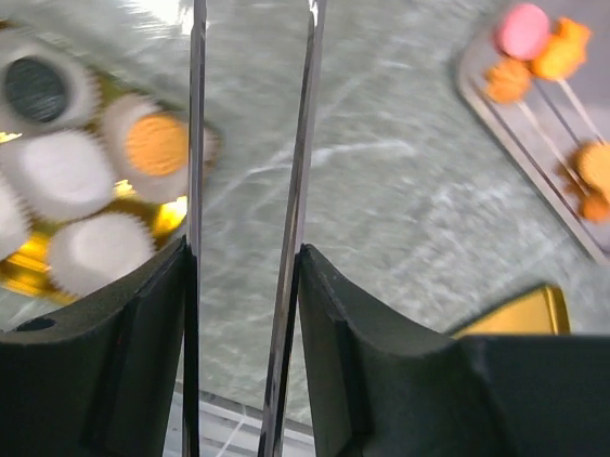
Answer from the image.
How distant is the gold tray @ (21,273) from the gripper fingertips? 25.0 cm
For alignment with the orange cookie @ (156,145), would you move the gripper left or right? left
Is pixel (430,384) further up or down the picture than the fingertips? down
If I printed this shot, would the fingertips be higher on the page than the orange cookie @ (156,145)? no
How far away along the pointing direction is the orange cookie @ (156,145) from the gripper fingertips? 15.7 cm
